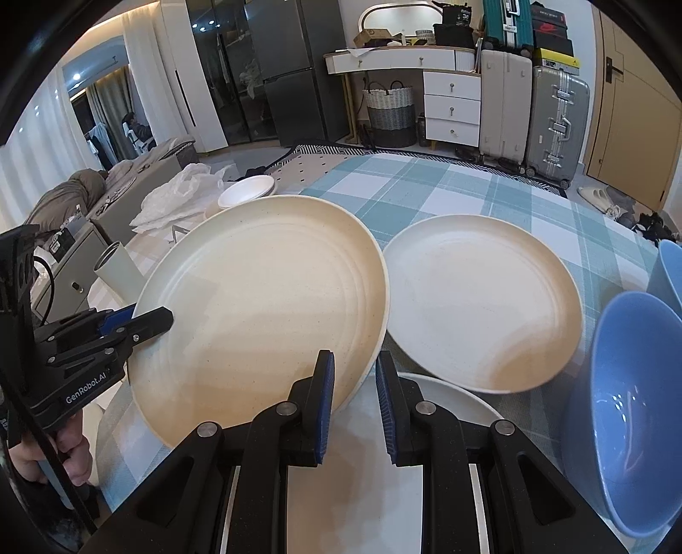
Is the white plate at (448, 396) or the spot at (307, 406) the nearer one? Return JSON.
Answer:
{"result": "spot at (307, 406)"}
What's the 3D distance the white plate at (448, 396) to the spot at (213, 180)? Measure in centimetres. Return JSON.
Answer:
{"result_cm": 88.1}
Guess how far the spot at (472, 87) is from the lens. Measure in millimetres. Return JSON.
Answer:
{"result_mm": 1233}
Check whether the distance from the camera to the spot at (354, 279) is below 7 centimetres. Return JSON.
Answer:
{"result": false}
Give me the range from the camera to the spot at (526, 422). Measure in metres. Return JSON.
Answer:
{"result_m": 0.163}
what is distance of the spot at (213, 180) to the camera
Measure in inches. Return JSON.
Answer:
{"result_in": 28.1}
